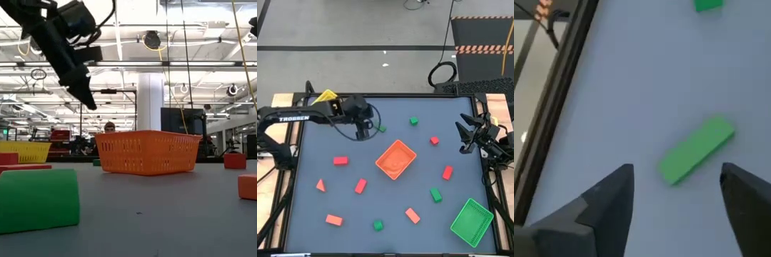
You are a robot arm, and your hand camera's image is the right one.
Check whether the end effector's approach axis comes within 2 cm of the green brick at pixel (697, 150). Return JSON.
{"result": false}

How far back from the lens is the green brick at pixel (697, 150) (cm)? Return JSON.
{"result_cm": 22.3}

